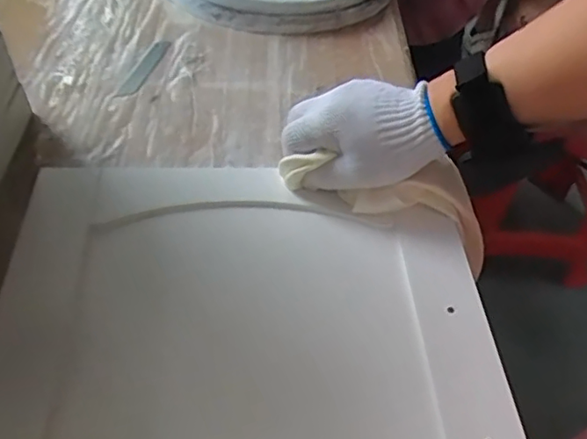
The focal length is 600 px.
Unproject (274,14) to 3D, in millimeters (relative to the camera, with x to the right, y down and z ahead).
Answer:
(-21, -229, 670)

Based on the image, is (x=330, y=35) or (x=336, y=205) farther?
(x=330, y=35)

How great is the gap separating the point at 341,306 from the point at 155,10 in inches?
17.12

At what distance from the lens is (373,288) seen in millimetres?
469

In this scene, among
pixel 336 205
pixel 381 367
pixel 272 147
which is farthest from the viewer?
pixel 272 147

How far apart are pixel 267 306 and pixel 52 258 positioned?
0.167m

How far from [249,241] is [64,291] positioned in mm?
145

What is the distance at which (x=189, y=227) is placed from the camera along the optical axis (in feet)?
1.568

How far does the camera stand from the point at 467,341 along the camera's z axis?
420 millimetres

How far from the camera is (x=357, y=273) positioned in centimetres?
47.7

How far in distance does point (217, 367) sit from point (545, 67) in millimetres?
310

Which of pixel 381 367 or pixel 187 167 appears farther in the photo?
pixel 187 167

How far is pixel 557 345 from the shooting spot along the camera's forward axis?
1.348 meters

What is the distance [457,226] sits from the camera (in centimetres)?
48.4

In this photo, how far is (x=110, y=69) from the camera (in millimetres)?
615

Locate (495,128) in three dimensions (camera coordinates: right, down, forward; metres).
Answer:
(0.145, -0.065, 0.432)

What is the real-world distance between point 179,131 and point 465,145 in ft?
0.845

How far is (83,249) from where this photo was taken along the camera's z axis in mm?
457

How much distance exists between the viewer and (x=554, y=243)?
1.338m

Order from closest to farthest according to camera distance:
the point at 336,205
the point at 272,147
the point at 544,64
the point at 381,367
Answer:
the point at 544,64 < the point at 381,367 < the point at 336,205 < the point at 272,147

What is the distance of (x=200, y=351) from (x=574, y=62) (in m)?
0.328

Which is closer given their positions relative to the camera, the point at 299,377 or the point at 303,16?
the point at 299,377

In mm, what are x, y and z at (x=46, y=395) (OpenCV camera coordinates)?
(-170, 121, 412)
